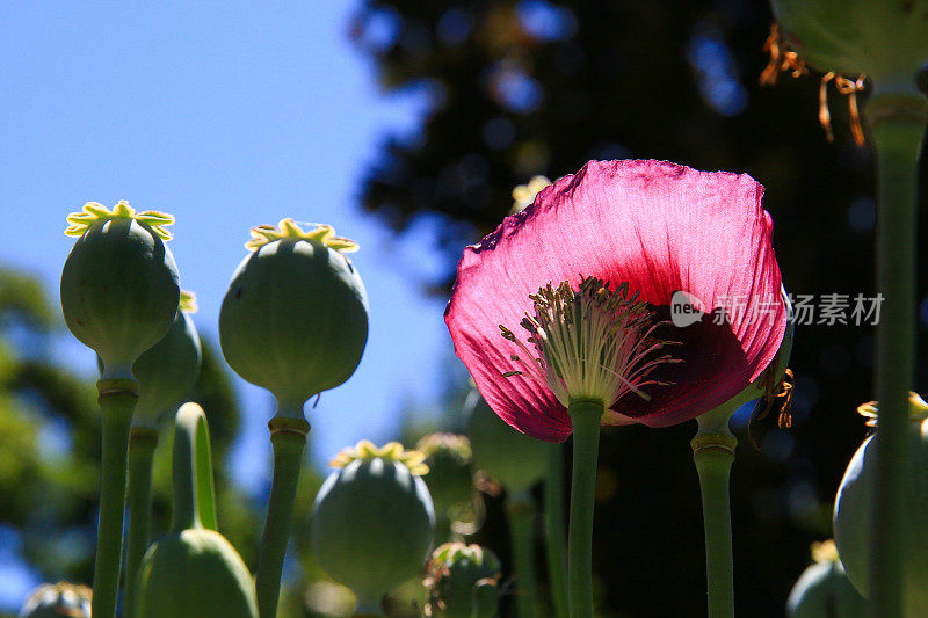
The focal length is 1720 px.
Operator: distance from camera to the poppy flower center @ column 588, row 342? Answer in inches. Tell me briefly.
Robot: 19.6 in or so.
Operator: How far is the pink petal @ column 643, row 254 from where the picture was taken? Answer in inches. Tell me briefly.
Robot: I'd say 20.1 in.
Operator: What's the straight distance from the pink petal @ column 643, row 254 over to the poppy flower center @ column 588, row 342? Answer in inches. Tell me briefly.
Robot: Somewhere around 1.3 in.
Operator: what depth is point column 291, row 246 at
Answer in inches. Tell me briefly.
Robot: That's 20.8 in.
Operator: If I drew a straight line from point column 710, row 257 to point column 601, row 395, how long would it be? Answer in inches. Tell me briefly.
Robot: That's roughly 2.1 in.
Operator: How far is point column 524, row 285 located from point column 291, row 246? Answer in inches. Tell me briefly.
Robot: approx 2.9 in
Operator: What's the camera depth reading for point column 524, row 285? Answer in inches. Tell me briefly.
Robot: It's roughly 20.3 in from the lens.
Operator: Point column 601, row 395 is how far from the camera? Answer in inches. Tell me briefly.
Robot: I'd estimate 19.4 in.
